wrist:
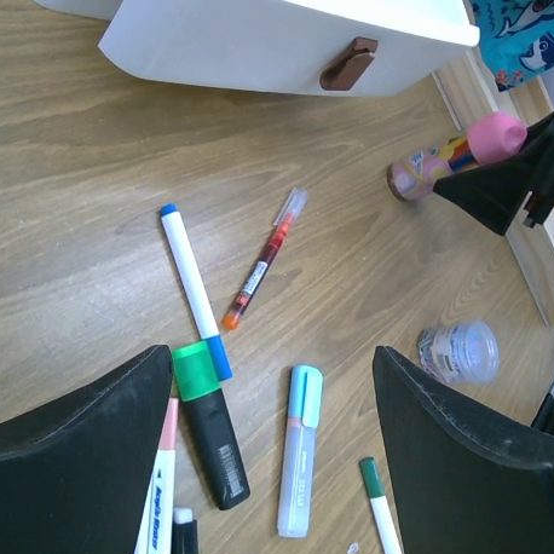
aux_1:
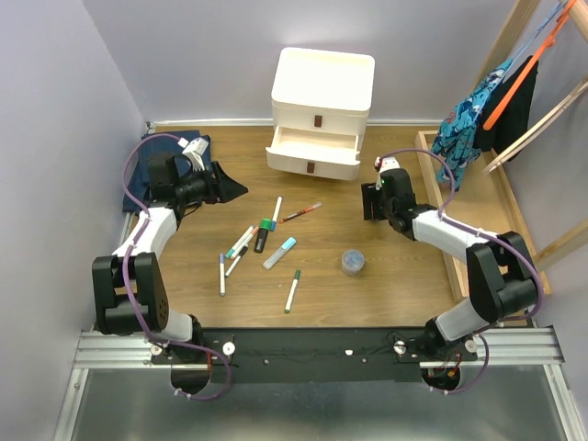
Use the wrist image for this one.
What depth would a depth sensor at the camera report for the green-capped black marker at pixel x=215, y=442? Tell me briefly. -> 29.5 cm, roughly.
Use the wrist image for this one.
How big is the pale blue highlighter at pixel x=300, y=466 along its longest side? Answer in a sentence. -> It measures roughly 11.7 cm.
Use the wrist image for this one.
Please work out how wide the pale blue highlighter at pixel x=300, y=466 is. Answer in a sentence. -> My estimate is 2.2 cm.
